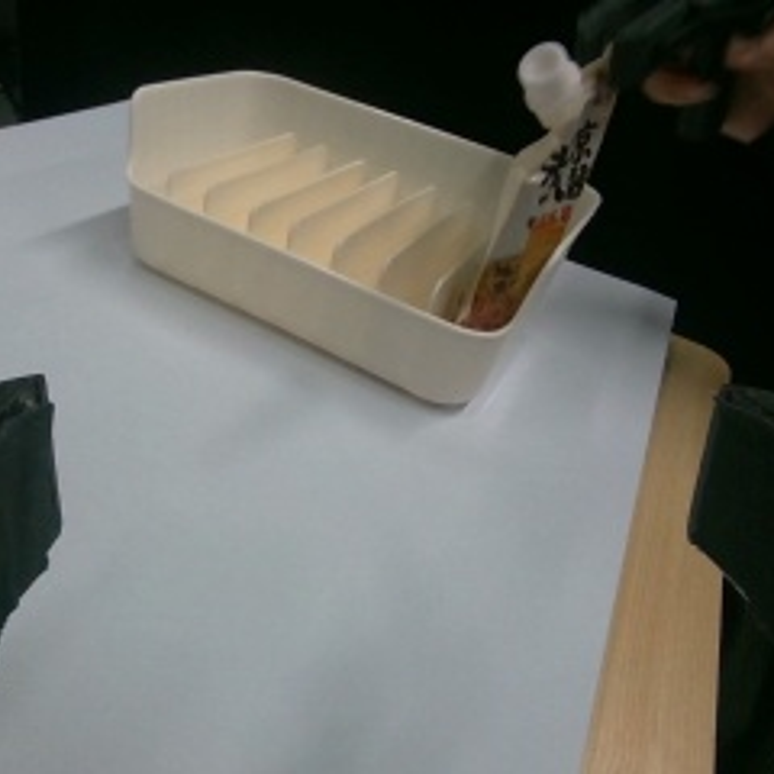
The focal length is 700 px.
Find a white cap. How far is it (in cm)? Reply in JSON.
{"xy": [549, 72], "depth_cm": 29.0}
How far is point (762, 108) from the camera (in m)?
0.349
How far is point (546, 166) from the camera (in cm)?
31.0
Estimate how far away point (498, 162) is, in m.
0.406
